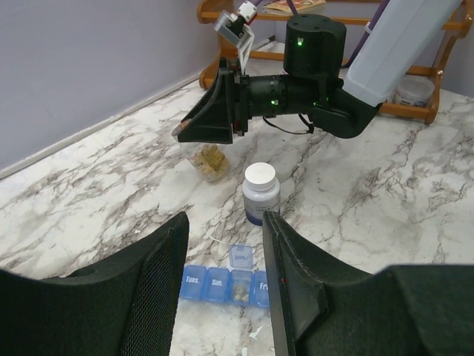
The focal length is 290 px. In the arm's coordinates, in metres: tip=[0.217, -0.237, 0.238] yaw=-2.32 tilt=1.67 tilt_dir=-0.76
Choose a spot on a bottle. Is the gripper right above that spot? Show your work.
Bottle: pixel (261, 188)
Where the gripper would land: (254, 351)
Offset right in the picture: about 0.021 m
Offset up in the picture: about 0.157 m
Picture right, in the arm's axes = (cos(yaw), sin(yaw)) = (cos(-2.32), sin(-2.32)) = (-0.681, -0.732)
Picture up, in the arm's axes = (-sin(yaw), cos(yaw)) = (0.732, -0.681)
Move = offset right * picture right + offset up * picture up = 0.021 * (-0.681, -0.732) + 0.157 * (0.732, -0.681) = (0.101, -0.122) m
Target = tip + move = (0.217, -0.237) + (0.101, -0.122) = (0.318, -0.359) m
Distance to move = sqrt(0.101^2 + (-0.122)^2) = 0.158 m
Lined up (within 0.02 m)? 0.158 >= 0.02, so no
